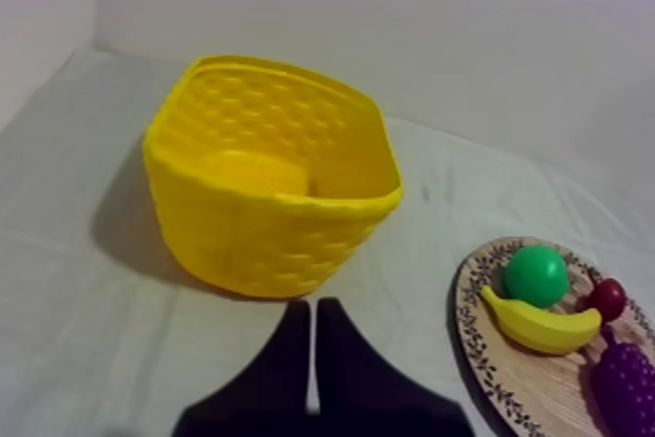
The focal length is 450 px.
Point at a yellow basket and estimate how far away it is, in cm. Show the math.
Location: (303, 216)
Endpoints: (145, 139), (382, 218)
Apparent size = √((382 - 145)² + (218 - 139)²) = 250 px
Real size ≈ 17.1 cm
Distance = focal length · real size / apparent size = 450 · 17.1 / 250 = 30.8 cm
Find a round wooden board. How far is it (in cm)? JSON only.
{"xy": [533, 384], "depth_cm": 34.8}
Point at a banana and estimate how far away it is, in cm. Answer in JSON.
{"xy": [552, 332], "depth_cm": 35.8}
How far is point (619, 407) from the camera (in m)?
0.304
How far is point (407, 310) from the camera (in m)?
0.386
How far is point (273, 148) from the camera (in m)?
0.503
